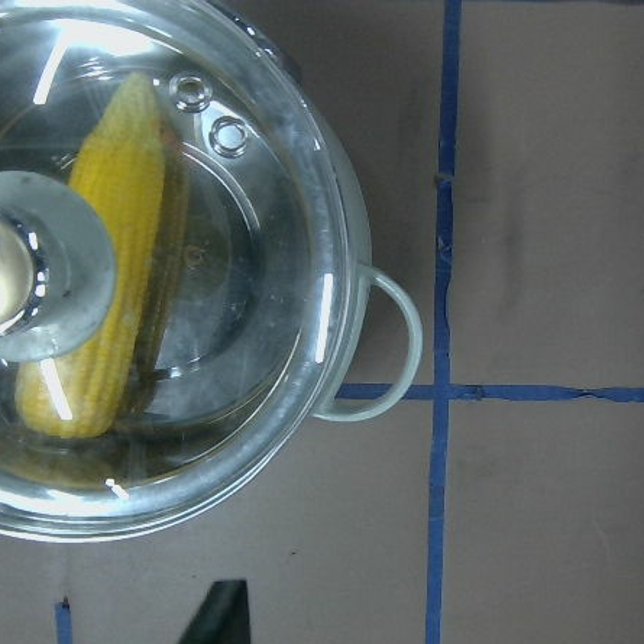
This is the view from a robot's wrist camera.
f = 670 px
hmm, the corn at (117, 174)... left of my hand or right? Left.
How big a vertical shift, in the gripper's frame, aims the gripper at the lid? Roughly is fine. 7 cm up.
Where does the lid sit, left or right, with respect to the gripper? Left.
